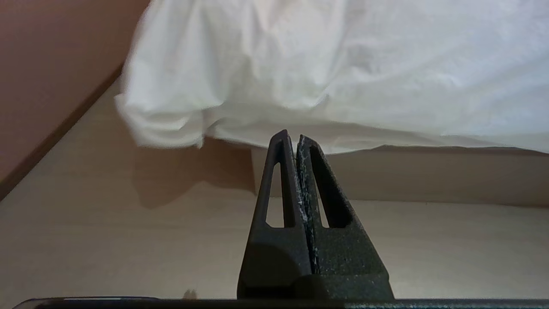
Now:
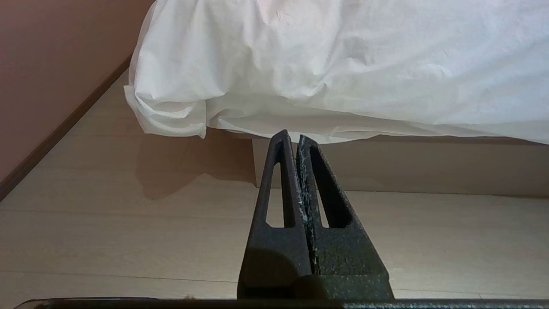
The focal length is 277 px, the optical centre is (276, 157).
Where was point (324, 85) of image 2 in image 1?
[327, 95]
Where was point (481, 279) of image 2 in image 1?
[489, 294]
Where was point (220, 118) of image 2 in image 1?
[218, 127]
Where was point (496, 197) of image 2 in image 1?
[502, 206]
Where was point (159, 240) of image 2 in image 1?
[155, 252]
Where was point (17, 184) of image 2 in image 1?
[8, 192]
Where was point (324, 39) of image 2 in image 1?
[326, 47]
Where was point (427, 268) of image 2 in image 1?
[433, 282]
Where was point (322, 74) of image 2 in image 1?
[324, 83]
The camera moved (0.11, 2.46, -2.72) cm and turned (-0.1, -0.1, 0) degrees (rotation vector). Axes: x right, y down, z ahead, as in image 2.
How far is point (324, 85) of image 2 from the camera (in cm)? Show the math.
Match in image 1: (327, 95)
Lens distortion: small
Without the rotation = (327, 95) rotated by (0.1, 0.1, 0) degrees = (328, 94)
Shift in y = 94 − 85 = 9 px, too small to triangulate
Depth by eye ≈ 53.6 cm
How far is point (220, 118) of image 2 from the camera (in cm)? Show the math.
Match in image 1: (218, 127)
Lens distortion: small
Without the rotation = (218, 127) rotated by (0.1, 0.1, 0) degrees = (218, 127)
Shift in y = 127 − 118 = 9 px, too small to triangulate
Depth by eye ≈ 69.5 cm
